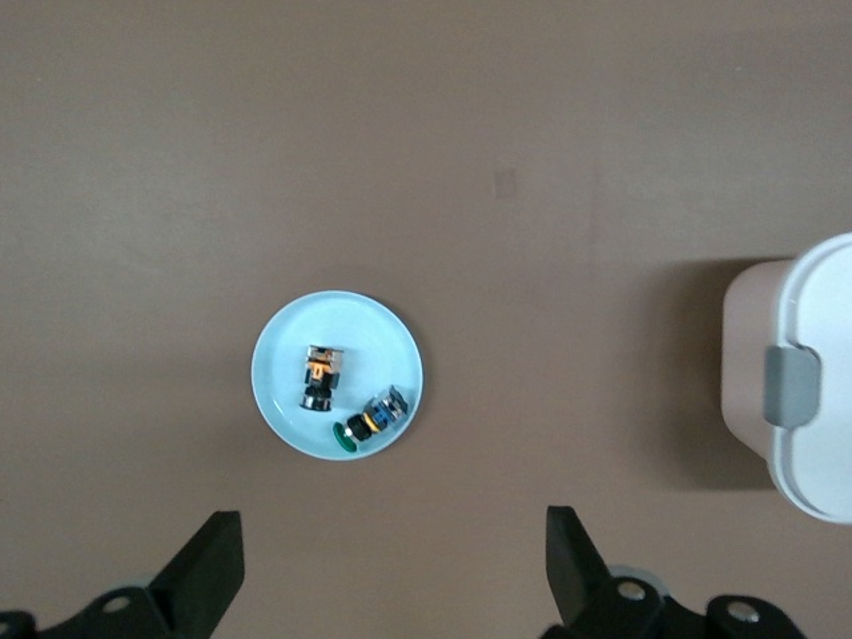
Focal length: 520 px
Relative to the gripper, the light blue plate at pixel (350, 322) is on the left.
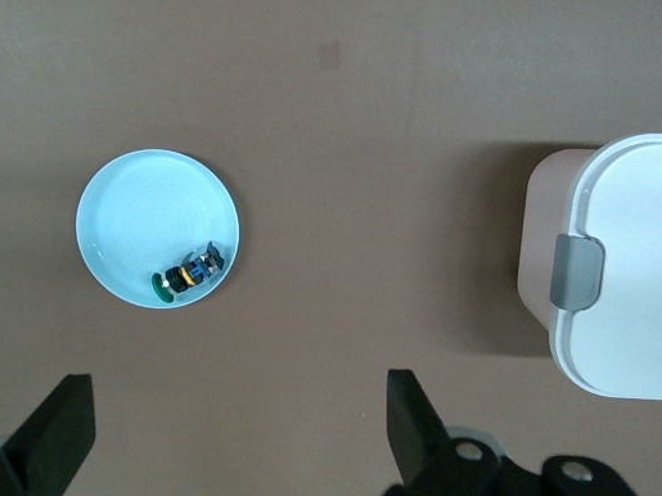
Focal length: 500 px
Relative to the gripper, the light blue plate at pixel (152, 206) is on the left.
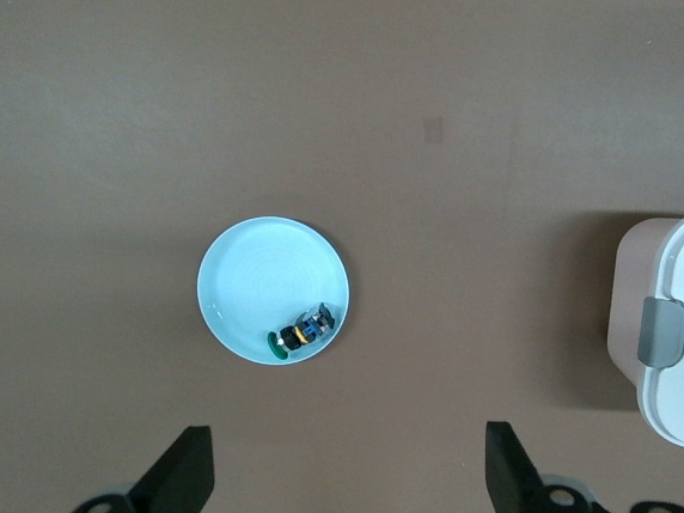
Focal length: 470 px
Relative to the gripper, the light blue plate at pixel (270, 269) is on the left.
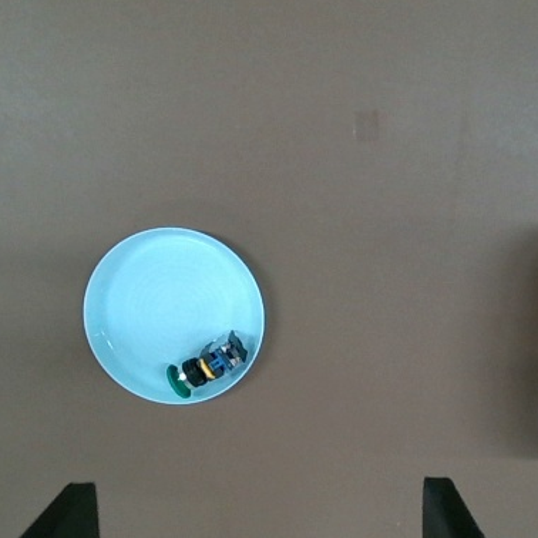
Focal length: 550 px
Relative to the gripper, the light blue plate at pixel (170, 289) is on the left.
